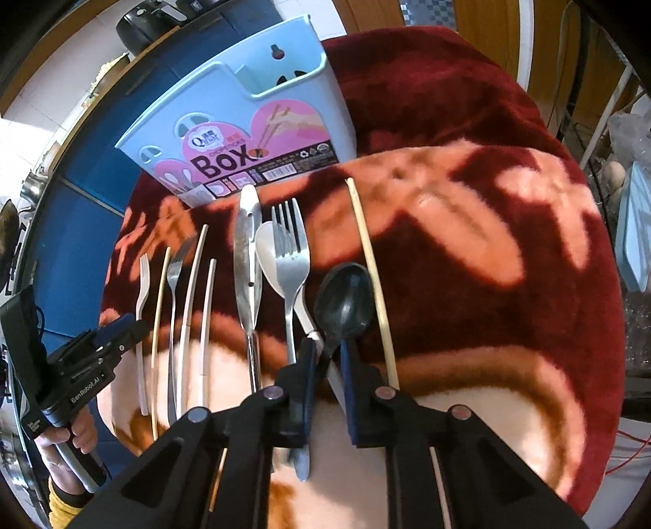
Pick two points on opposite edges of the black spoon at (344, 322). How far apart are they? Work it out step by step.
Real span: about 2.8 cm
Edge pixels: (317, 323), (370, 322)
Span in pixels = sqrt((370 - 317)^2 + (323 - 322)^2) = 53 px
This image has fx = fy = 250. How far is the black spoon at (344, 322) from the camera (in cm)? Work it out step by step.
Depth = focal length * real span / span in pixels = 250 * 2.8 / 53 = 13.2 cm
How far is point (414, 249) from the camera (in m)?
0.132
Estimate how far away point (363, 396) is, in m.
0.081
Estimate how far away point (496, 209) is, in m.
0.119
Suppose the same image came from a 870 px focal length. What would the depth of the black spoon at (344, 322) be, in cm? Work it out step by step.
Depth = focal length * real span / span in pixels = 870 * 2.8 / 53 = 46.0 cm
